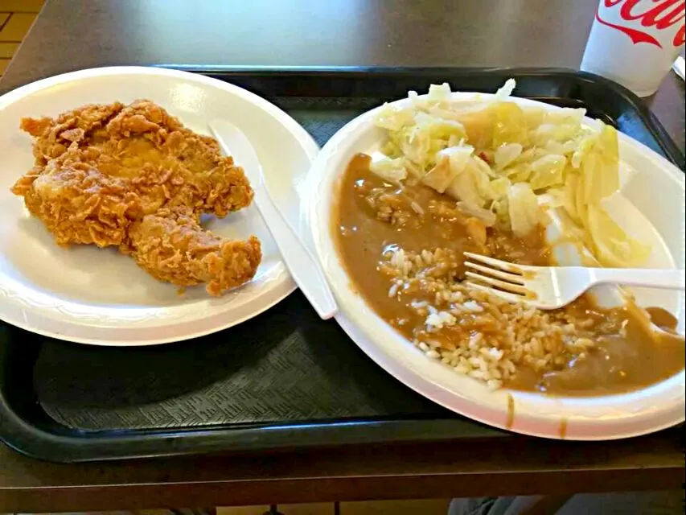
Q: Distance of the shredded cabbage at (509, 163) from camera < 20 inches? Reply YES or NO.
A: NO
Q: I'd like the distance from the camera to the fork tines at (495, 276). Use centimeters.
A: 59.0 centimeters
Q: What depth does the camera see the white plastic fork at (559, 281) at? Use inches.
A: 22.9 inches
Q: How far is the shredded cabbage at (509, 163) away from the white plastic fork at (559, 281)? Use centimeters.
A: 11.7 centimeters
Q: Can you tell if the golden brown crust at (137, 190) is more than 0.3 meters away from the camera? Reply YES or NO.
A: YES
